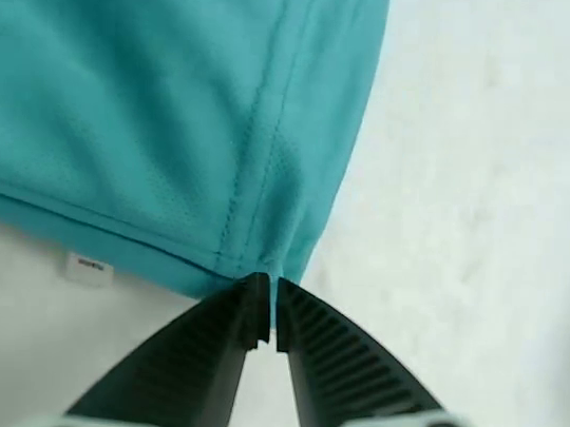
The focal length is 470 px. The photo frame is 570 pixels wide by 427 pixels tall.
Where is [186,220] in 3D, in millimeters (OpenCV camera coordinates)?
(-27, 2, 132)

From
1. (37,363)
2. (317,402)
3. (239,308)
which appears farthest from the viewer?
(37,363)

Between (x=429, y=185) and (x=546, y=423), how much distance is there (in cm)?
8.6

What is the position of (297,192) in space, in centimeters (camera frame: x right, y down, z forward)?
(0.3, -0.6, 13.5)

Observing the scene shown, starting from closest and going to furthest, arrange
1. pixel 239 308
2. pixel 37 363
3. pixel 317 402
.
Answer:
pixel 317 402 < pixel 239 308 < pixel 37 363

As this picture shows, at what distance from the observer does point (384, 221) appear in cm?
15.1

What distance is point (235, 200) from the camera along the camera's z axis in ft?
0.437

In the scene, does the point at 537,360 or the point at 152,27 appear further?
the point at 537,360

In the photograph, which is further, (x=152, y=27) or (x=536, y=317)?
(x=536, y=317)

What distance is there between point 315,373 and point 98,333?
8.1 cm

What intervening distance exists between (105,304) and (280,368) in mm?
57

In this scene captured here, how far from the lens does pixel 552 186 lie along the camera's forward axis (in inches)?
6.10

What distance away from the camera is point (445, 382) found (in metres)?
0.150

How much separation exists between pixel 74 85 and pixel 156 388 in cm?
8.4

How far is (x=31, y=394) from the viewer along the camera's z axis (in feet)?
0.468

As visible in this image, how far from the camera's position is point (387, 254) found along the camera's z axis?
0.151 meters

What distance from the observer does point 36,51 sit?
128 mm

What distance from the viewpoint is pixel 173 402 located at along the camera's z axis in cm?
8.4

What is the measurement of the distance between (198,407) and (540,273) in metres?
0.122

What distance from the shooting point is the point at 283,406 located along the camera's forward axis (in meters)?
0.147

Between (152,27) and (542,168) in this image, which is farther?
(542,168)

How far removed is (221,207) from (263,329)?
0.116 ft

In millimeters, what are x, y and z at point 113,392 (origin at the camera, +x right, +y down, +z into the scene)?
(-31, 32, 86)
